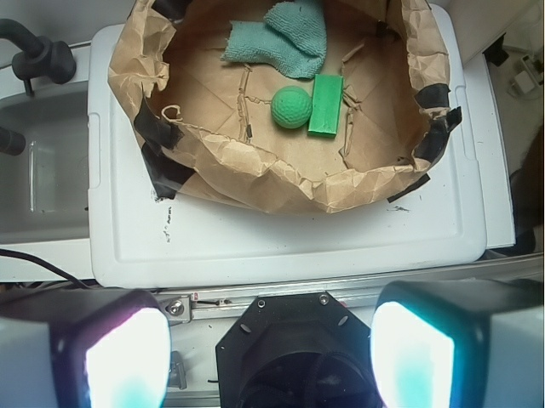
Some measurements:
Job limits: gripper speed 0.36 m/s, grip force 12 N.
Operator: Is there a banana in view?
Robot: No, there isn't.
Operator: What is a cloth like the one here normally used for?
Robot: It is normally used for wiping or drying things.
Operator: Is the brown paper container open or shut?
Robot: The brown paper container is open at the top.
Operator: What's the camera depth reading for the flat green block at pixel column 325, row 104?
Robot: Around 273 millimetres
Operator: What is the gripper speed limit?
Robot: The gripper speed limit is 0.36 m/s.
